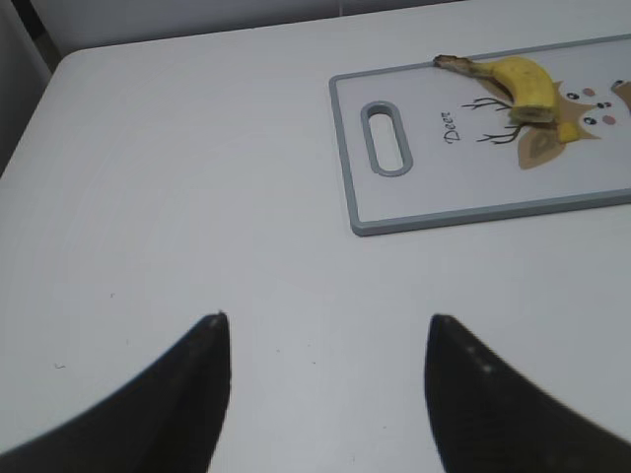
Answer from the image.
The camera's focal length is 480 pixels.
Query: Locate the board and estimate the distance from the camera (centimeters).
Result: (444, 186), 43 cm
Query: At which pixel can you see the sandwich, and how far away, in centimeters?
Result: There isn't a sandwich in this view.
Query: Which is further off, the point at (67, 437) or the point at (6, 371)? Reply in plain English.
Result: I think the point at (6, 371).
